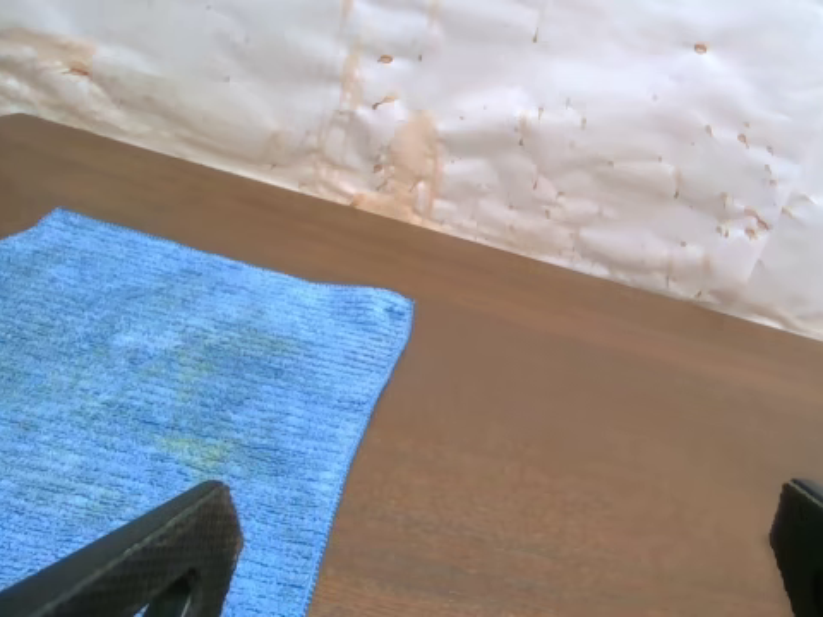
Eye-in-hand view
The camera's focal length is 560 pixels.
### Along the approach axis only, how far from the fingertips to the cloth at [167, 367]?
roughly 197 millimetres

### Side of the cloth at [167, 367] with respect to the end effector: left or right?
left

